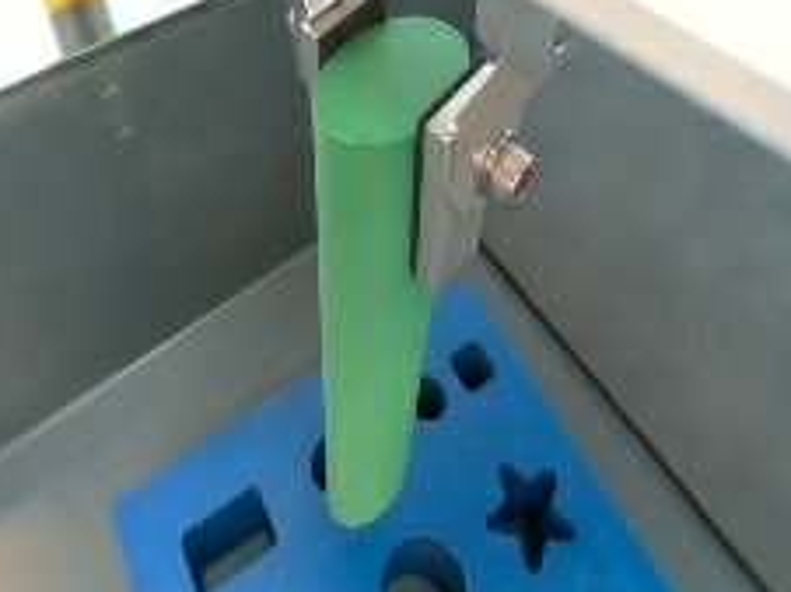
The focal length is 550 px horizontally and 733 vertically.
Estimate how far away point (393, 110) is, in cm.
11.4
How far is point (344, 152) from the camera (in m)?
0.11
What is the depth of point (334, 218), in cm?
12.7
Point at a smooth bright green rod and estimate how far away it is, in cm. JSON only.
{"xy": [369, 99], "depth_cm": 11.6}
